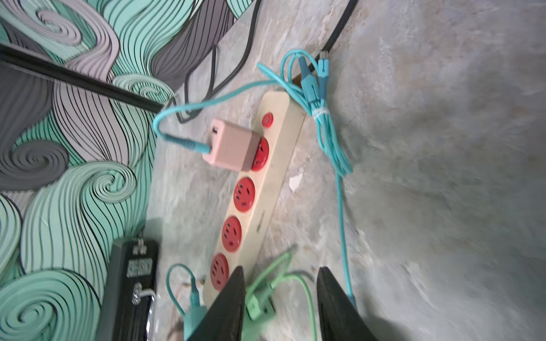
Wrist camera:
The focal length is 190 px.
The distance between the lens and the pink adapter is 7.2 inches.
The off-center distance of the power strip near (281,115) from the gripper centerline is 0.1 inches to the right.
The remaining forward travel before the fingers are even with the power strip is 5.2 inches.
To line the gripper up with the pink adapter in its own frame, it must move 1.1 inches up.
Horizontally, the pink adapter is offset from the gripper to the left.
